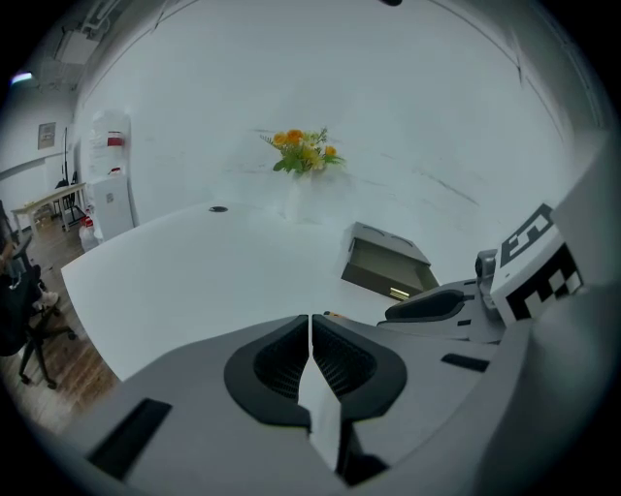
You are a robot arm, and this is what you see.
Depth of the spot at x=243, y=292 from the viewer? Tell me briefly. The depth is 0.204 m.
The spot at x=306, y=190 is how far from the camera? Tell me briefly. 0.460 m.
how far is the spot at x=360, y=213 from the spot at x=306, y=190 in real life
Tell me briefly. They're about 0.224 m apart.
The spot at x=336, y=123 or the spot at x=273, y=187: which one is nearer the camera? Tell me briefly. Going with the spot at x=336, y=123.
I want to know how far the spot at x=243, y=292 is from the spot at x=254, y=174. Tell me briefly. Just about 0.482 m.
